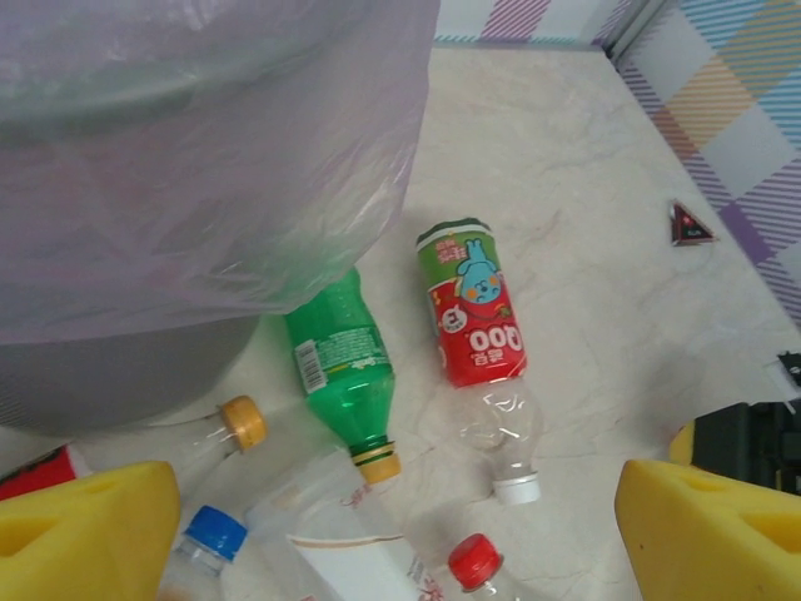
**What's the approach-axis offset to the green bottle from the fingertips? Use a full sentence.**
The remaining forward travel before the fingers are even with the green bottle is 19.2 cm.

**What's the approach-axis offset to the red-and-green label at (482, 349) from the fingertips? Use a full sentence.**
The remaining forward travel before the fingers are even with the red-and-green label at (482, 349) is 22.3 cm.

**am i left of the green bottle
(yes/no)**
no

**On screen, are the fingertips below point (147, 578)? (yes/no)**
No.

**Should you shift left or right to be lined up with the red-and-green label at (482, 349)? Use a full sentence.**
The lateral correction needed for the red-and-green label at (482, 349) is to the right.

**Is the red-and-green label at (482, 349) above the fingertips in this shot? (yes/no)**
Yes.

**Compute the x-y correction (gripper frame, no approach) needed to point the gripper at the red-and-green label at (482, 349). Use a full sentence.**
To center the red-and-green label at (482, 349) on the tool axis, the gripper moves 6.1 cm right and 10.7 cm down.

